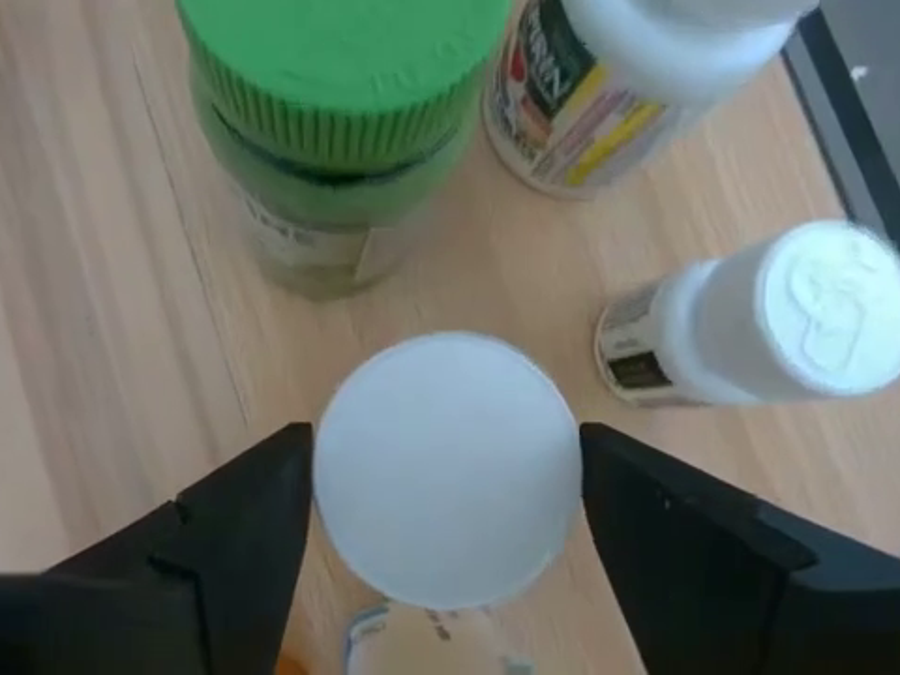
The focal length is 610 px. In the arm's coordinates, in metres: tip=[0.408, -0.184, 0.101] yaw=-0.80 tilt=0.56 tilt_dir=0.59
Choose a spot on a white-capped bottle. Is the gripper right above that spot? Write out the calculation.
White-capped bottle: at (447, 469)
Where the gripper would land: (454, 444)
Gap right in the image ≈ -0.003 m
Gap up in the image ≈ -0.004 m
Image right, in the arm's axes = (cos(yaw), sin(yaw)) = (cos(-0.80), sin(-0.80)) = (0.697, -0.717)
Image up, in the arm's axes = (-sin(yaw), cos(yaw)) = (0.717, 0.697)
Move = gap right · image right + gap up · image up = -0.003 · (0.697, -0.717) + (-0.004) · (0.717, 0.697) = (-0.005, -0.001) m
Goal = tip + move = (0.408, -0.184) + (-0.005, -0.001) = (0.403, -0.185) m
Length of the move = √((-0.005)² + (-0.001)²) = 0.005 m
Lined up (within 0.02 m)? 0.005 < 0.02, so yes
